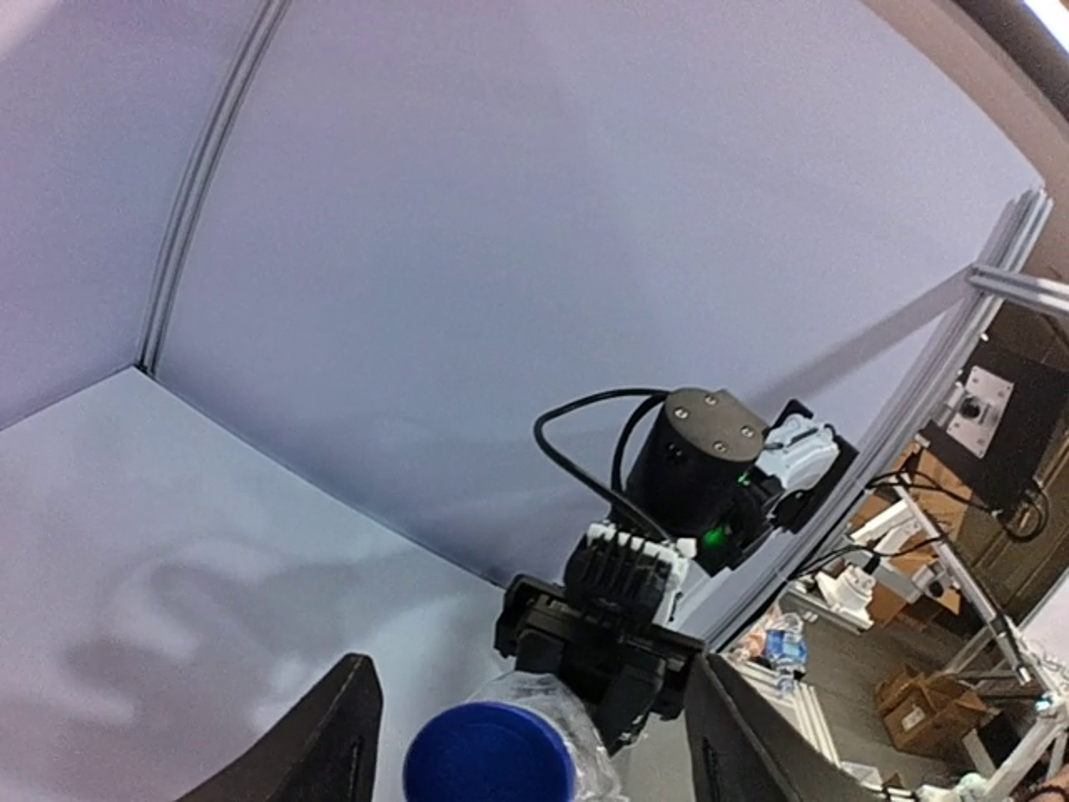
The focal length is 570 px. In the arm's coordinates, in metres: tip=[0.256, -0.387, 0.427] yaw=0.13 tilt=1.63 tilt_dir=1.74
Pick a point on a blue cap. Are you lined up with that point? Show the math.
Blue cap: at (485, 751)
Where the gripper would land, going straight down: (525, 693)
Gap right in the picture ≈ -0.003 m
Gap up in the picture ≈ -0.011 m
Picture right, in the arm's axes = (cos(yaw), sin(yaw)) = (cos(0.13), sin(0.13)) = (0.992, 0.130)
Picture up, in the arm's axes = (-sin(yaw), cos(yaw)) = (-0.130, 0.992)
Move = gap right * picture right + gap up * picture up = -0.003 * (0.992, 0.130) + (-0.011) * (-0.130, 0.992) = (-0.002, -0.011) m
Goal = tip + move = (0.256, -0.387) + (-0.002, -0.011) = (0.254, -0.398) m
Distance to move = sqrt((-0.002)^2 + (-0.011)^2) = 0.011 m
Lined up (within 0.02 m)? 0.011 < 0.02, so yes
